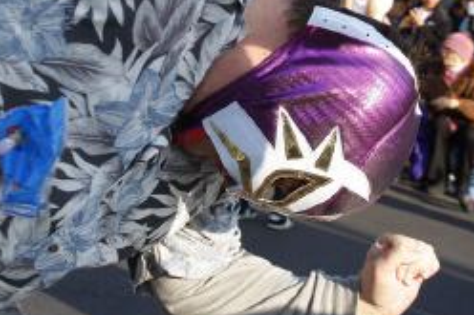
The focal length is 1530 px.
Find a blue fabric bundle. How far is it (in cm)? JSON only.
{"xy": [14, 163], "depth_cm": 167.2}
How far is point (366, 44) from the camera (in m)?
1.753
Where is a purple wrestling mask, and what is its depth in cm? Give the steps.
Position in the image: (316, 119)
Endpoints: (226, 170), (411, 67)
Size in pixels = √((411 - 226)² + (170 - 67)²) = 212 px
Real size ≈ 24.3 cm
Distance = focal length · real size / size in pixels = 1530 · 24.3 / 212 = 175.4 cm
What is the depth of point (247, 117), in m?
1.743
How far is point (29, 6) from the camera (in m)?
1.686
